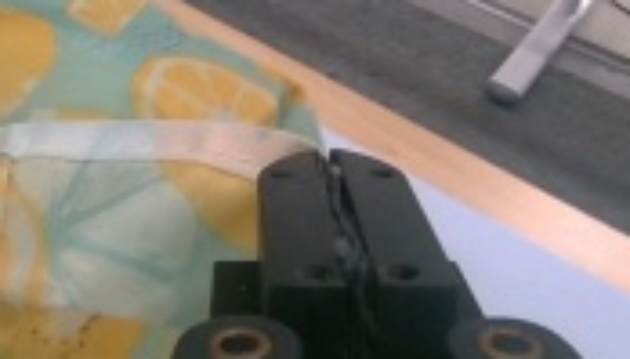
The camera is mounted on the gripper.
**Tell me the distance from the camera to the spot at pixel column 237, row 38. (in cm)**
Its depth is about 53 cm.

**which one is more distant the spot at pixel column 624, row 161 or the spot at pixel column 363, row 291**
Probably the spot at pixel column 624, row 161.

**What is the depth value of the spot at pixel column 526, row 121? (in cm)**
Estimated at 153 cm.

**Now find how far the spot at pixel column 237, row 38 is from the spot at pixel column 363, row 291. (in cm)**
~46 cm

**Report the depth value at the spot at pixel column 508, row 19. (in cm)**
Depth: 176 cm.

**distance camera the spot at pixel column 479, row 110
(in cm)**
Around 153 cm.

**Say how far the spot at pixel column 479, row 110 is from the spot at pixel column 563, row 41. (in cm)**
Looks like 30 cm.

